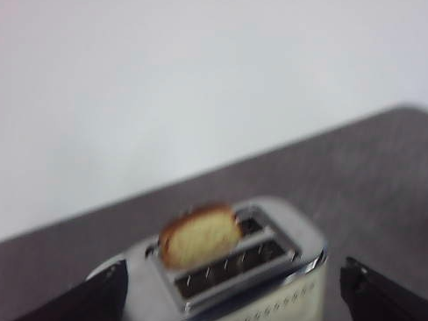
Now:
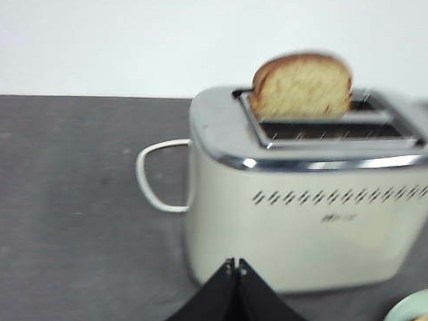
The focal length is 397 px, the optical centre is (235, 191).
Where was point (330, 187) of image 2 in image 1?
[241, 317]
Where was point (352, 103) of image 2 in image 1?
[241, 224]
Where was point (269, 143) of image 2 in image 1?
[186, 303]
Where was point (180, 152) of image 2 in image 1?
hidden
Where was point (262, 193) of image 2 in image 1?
out of view
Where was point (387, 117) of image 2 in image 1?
[269, 233]
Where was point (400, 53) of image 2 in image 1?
[277, 108]
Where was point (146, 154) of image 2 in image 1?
hidden
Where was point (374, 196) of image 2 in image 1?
[277, 306]
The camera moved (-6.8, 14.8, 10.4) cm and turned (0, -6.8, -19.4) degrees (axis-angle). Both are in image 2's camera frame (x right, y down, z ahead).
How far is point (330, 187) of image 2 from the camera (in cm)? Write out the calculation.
In image 1: (241, 317)
Lens distortion: small
With the camera's turn undone = (241, 317) rotated by (0, 6.8, 19.4) degrees = (245, 320)
Disparity in y = 320 − 187 = 133 px
Pixels from centre = 320 − 191 = 129 px
Depth = (focal length × move down − pixels from centre × move ahead) ÷ disparity = (397 × 14.8 − 129 × 10.4) ÷ 133 = (5875.6 − 1341.6) ÷ 133 = 4534 ÷ 133 = 34.1 cm
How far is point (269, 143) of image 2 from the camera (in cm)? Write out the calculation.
In image 1: (186, 303)
Lens distortion: small
With the camera's turn undone = (186, 303) rotated by (0, 6.8, 19.4) degrees = (199, 287)
Disparity in y = 287 − 143 = 144 px
Pixels from centre = 287 − 191 = 96 px
Depth = (focal length × move down − pixels from centre × move ahead) ÷ disparity = (397 × 14.8 − 96 × 10.4) ÷ 144 = (5875.6 − 998.4) ÷ 144 = 4877.2 ÷ 144 = 33.9 cm
